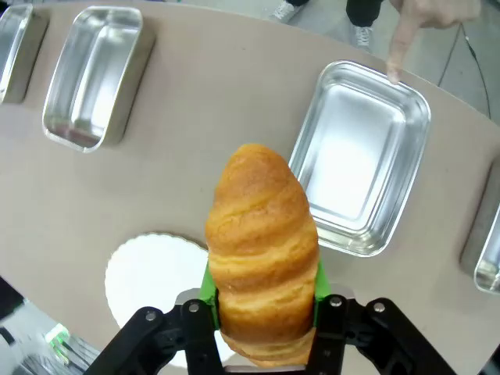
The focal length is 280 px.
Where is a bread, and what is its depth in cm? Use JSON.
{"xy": [261, 233], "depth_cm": 10.2}
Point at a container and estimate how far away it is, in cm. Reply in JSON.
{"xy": [356, 155], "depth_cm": 31.3}
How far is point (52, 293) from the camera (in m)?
0.43
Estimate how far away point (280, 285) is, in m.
0.10
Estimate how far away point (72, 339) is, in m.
0.60
